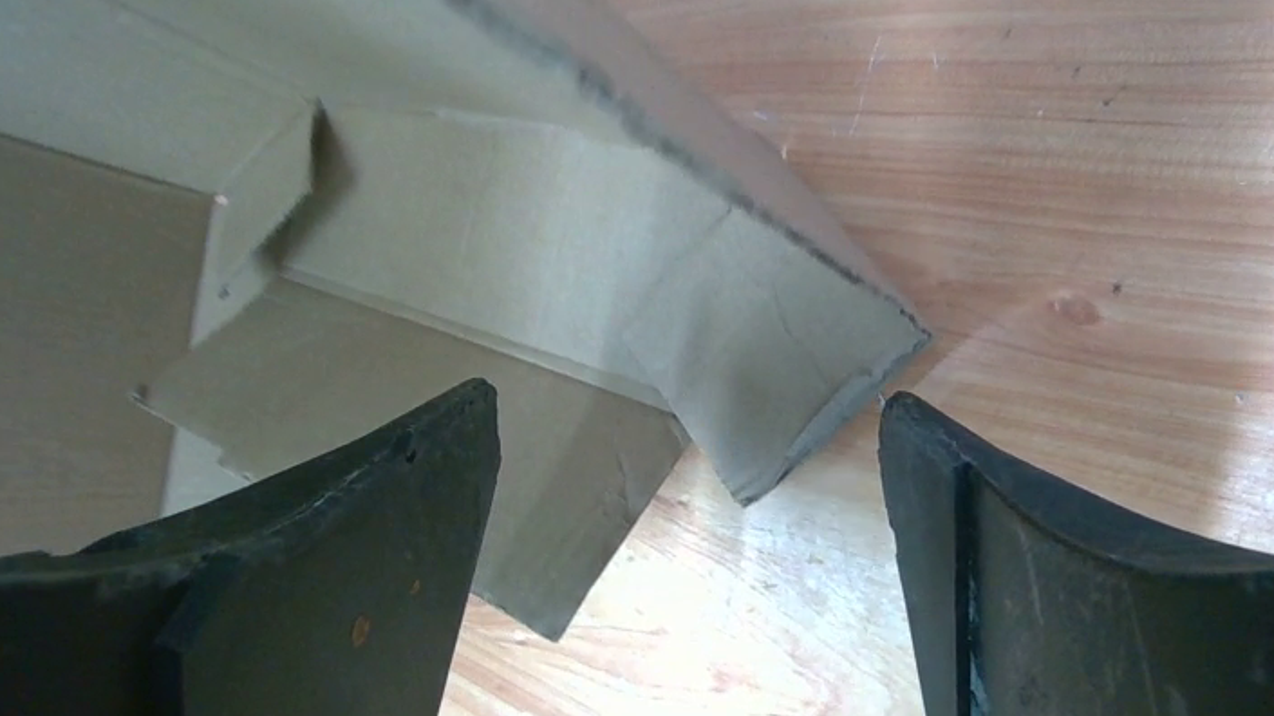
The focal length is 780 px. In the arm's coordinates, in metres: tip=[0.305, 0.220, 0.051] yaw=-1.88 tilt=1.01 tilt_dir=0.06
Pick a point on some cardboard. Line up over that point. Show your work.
Cardboard: pixel (521, 210)
Where the gripper would land: (756, 390)
Offset right in the picture ~ -0.068 m
Offset up in the picture ~ 0.045 m
Picture right, in the arm's axes = (cos(yaw), sin(yaw)) = (cos(-1.88), sin(-1.88)) = (-0.304, -0.953)
Picture up, in the arm's axes = (-sin(yaw), cos(yaw)) = (0.953, -0.304)
Move = offset right * picture right + offset up * picture up = -0.068 * (-0.304, -0.953) + 0.045 * (0.953, -0.304) = (0.064, 0.051) m
New position = tip + move = (0.305, 0.220) + (0.064, 0.051) = (0.369, 0.271) m
Distance to move = sqrt(0.064**2 + 0.051**2) = 0.082 m
Lined up before the move (within 0.02 m)? 0.082 >= 0.02, so no
